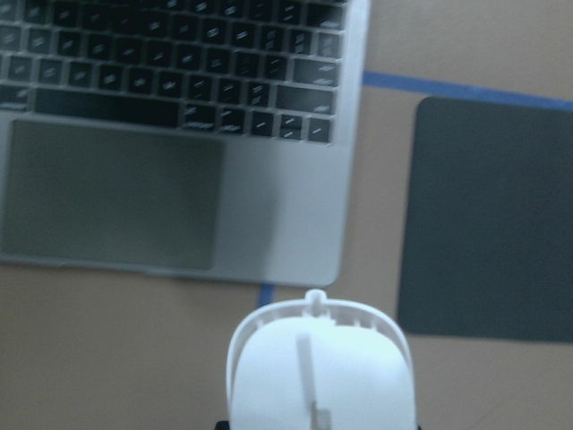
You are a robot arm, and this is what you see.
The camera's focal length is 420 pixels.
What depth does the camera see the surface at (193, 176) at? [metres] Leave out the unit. 0.272
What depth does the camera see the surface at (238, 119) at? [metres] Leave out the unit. 0.272
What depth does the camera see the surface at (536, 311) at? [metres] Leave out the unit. 0.294
